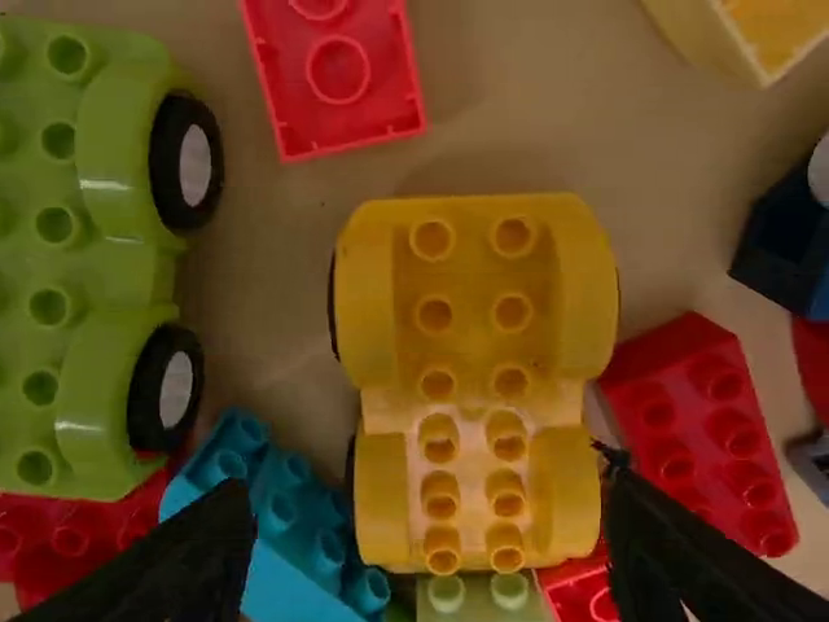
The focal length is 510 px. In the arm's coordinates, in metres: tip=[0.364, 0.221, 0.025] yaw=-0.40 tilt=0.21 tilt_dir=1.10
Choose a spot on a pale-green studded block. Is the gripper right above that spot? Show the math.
Pale-green studded block: at (481, 599)
Going straight down, the gripper lands at: (426, 445)
Offset right in the image ≈ 0.014 m
Offset up in the image ≈ -0.045 m
Image right, in the arm's axes = (cos(yaw), sin(yaw)) = (cos(-0.40), sin(-0.40)) = (0.921, -0.389)
Image up, in the arm's axes = (-sin(yaw), cos(yaw)) = (0.389, 0.921)
Move = offset right · image right + offset up · image up = 0.014 · (0.921, -0.389) + (-0.045) · (0.389, 0.921) = (-0.005, -0.047) m
New position = tip + move = (0.364, 0.221) + (-0.005, -0.047) = (0.359, 0.174) m
Length of the move = √((-0.005)² + (-0.047)²) = 0.047 m
Lined up (within 0.02 m)? 0.047 ≥ 0.02, so no
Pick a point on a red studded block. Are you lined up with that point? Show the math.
Red studded block: at (707, 433)
Going straight down, the gripper lands at: (426, 445)
Offset right in the image ≈ 0.068 m
Offset up in the image ≈ -0.002 m
Image right, in the arm's axes = (cos(yaw), sin(yaw)) = (cos(-0.40), sin(-0.40)) = (0.921, -0.389)
Image up, in the arm's axes = (-sin(yaw), cos(yaw)) = (0.389, 0.921)
Move = offset right · image right + offset up · image up = 0.068 · (0.921, -0.389) + (-0.002) · (0.389, 0.921) = (0.062, -0.028) m
New position = tip + move = (0.364, 0.221) + (0.062, -0.028) = (0.426, 0.193) m
Length of the move = √(0.062² + (-0.028)²) = 0.068 m
Lined up (within 0.02 m)? 0.068 ≥ 0.02, so no
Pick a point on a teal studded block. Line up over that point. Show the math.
Teal studded block: at (286, 518)
Going straight down, the gripper lands at: (426, 445)
Offset right in the image ≈ -0.034 m
Offset up in the image ≈ -0.020 m
Image right, in the arm's axes = (cos(yaw), sin(yaw)) = (cos(-0.40), sin(-0.40)) = (0.921, -0.389)
Image up, in the arm's axes = (-sin(yaw), cos(yaw)) = (0.389, 0.921)
Move = offset right · image right + offset up · image up = -0.034 · (0.921, -0.389) + (-0.020) · (0.389, 0.921) = (-0.039, -0.005) m
New position = tip + move = (0.364, 0.221) + (-0.039, -0.005) = (0.325, 0.216) m
Length of the move = √((-0.039)² + (-0.005)²) = 0.039 m
Lined up to begin with (within 0.02 m)? 0.039 ≥ 0.02, so no
